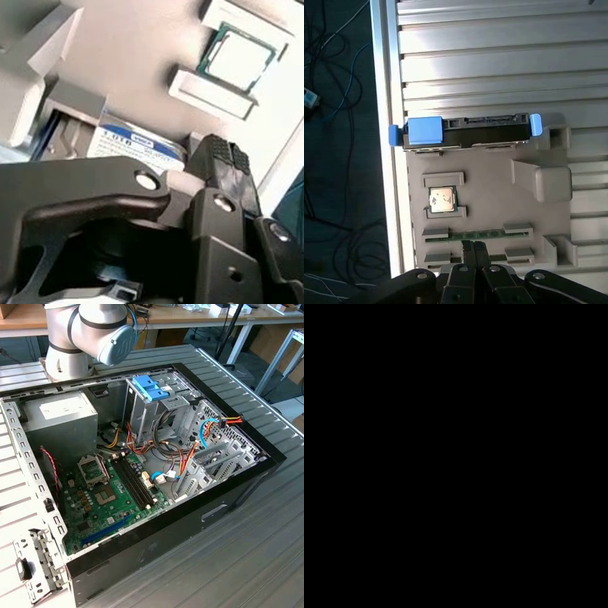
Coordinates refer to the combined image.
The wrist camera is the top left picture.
Say the depth of point (18, 99).
[A] 38.1 cm [B] 20.2 cm
[B]
How far away from the viewer does the disk @ (130, 141) sit?
[A] 8.6 cm [B] 32.2 cm [C] 16.6 cm [D] 4.4 cm
[B]
I need the depth offset of point (238, 0) relative to point (231, 226), please.
[A] 10.2 cm [B] 20.4 cm
[B]
What's the depth to point (12, 265)?
[A] 7.6 cm [B] 13.2 cm
[A]
Can you see whether point (208, 168) or point (178, 66) is farther from the camera?
[A] point (208, 168) [B] point (178, 66)
[B]
What's the straight distance from the disk @ (130, 141) over to point (178, 66)?
[A] 5.6 cm [B] 3.3 cm [C] 9.3 cm
[A]
What is the direct line distance between point (231, 226) and point (18, 99)?
[A] 6.8 cm [B] 11.7 cm
[B]
Estimate the camera's range to point (74, 259).
[A] 5.1 cm [B] 22.5 cm [C] 10.7 cm
[C]
